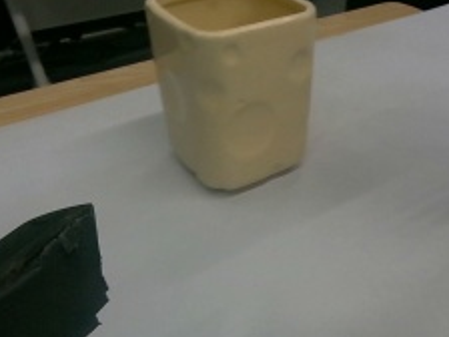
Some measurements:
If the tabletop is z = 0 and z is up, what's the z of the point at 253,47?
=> 101 mm.
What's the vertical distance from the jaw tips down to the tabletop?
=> 114 mm.
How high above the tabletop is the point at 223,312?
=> 0 mm.
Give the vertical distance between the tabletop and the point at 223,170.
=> 25 mm.
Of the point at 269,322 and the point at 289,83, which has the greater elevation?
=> The point at 289,83.
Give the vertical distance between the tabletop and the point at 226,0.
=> 100 mm.
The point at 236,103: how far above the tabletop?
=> 71 mm.
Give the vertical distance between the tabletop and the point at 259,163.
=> 22 mm.
